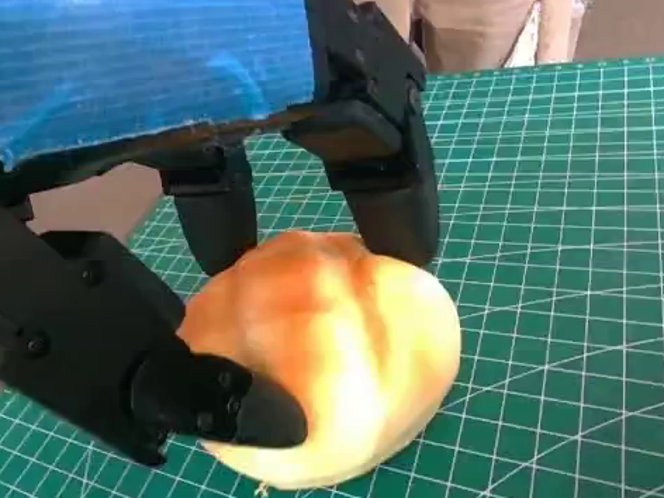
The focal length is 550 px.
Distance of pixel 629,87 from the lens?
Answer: Approximately 23.9 cm
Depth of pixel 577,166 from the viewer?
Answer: Approximately 21.4 cm
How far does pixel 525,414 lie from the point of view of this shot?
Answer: Approximately 15.1 cm
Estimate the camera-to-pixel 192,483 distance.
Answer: Approximately 16.4 cm
